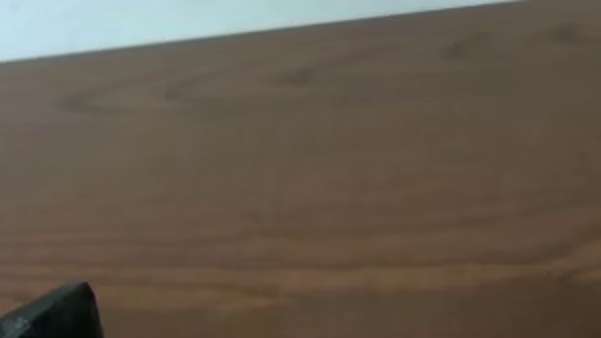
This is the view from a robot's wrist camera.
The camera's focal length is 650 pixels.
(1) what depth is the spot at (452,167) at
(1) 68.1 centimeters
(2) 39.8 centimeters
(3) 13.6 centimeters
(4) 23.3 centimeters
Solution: 2
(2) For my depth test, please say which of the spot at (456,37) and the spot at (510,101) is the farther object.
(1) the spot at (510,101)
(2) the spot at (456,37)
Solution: 2
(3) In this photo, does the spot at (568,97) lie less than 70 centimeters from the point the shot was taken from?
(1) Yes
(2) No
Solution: 1
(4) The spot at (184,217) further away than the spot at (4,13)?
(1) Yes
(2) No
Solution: 2
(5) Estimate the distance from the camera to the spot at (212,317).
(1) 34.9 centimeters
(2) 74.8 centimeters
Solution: 1
